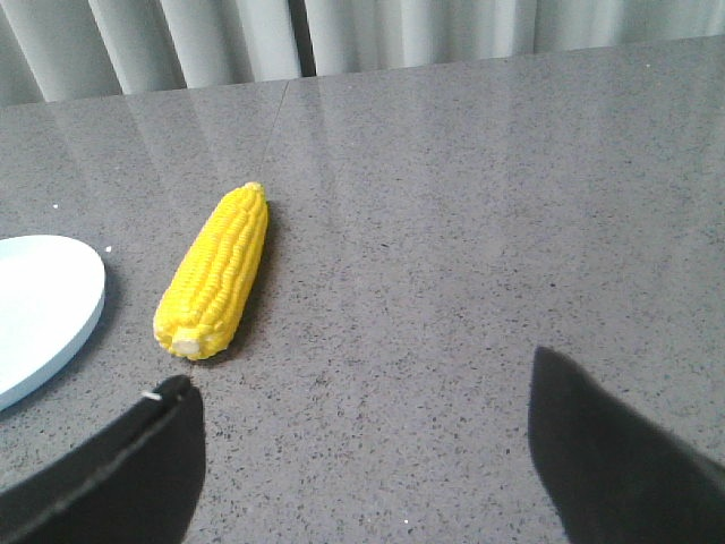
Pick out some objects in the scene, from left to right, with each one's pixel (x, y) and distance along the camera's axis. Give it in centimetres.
white plate: [52, 287]; 42.9 cm
yellow corn cob: [199, 313]; 33.5 cm

